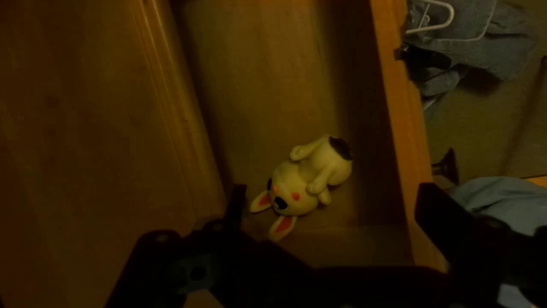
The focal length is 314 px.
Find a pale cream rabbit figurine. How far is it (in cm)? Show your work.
Position in the image: (299, 184)
Edges: (279, 165), (322, 203)
Apparent span = sqrt((322 - 279)^2 + (203 - 165)^2) = 57 px
Physical span ≈ 5.8 cm
Depth = focal length * physical span / apparent span = 314 * 5.8 / 57 = 32.0 cm
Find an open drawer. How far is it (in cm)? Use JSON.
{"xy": [395, 107], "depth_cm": 19.0}
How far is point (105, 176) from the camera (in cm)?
24.1
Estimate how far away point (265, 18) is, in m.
0.327
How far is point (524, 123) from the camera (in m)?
0.763
